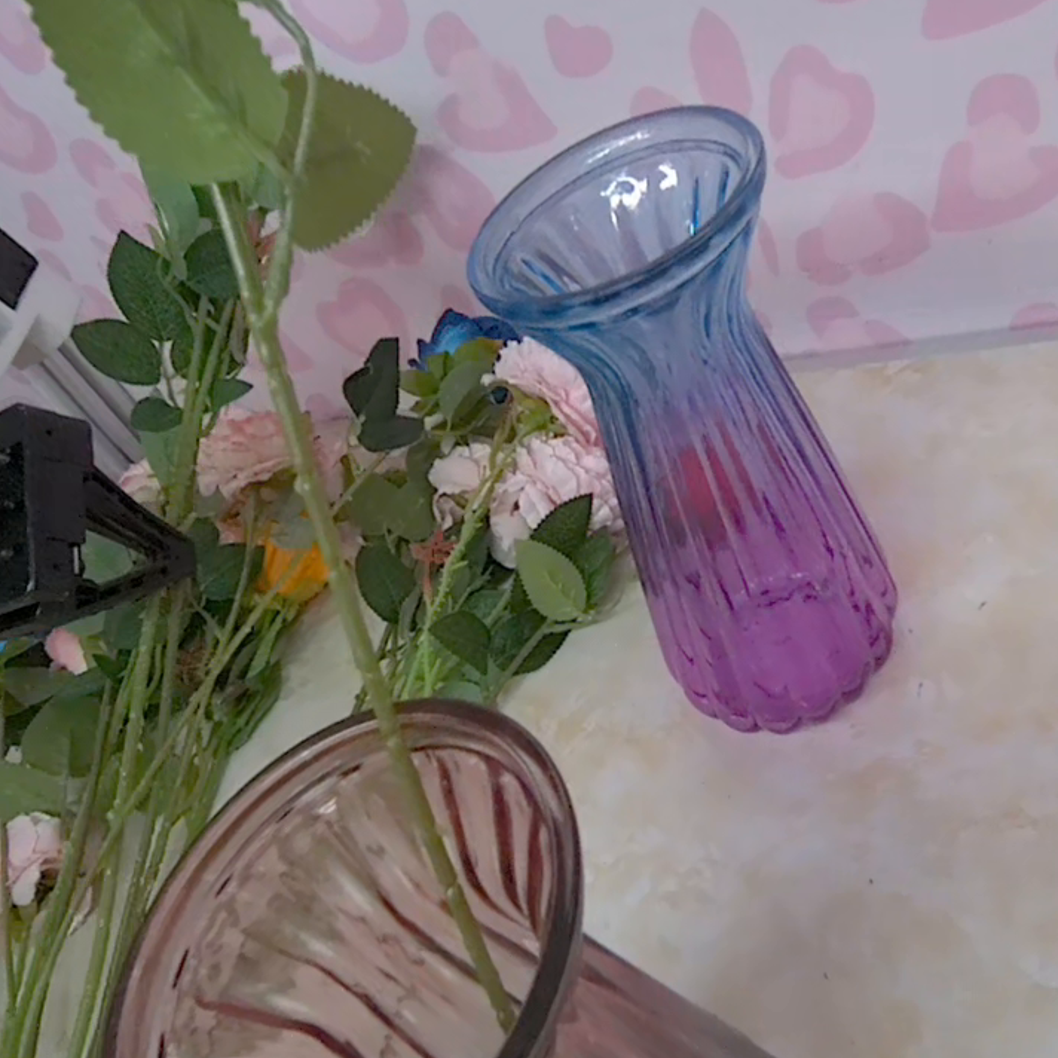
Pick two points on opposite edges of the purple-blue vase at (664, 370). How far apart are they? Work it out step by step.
Real span ≈ 22.4 cm
Edge pixels: (594, 135), (771, 729)
Span in the image = √((771 - 594)² + (729 - 135)²) = 620 px
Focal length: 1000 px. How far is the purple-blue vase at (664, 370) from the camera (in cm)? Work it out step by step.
Depth = focal length × real span / span in the image = 1000 × 22.4 / 620 = 36.1 cm
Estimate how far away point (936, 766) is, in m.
0.399
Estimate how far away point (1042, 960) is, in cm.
34.0
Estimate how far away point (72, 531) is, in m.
0.352
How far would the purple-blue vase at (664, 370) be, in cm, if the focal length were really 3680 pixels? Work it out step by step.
Depth = focal length × real span / span in the image = 3680 × 22.4 / 620 = 133.0 cm
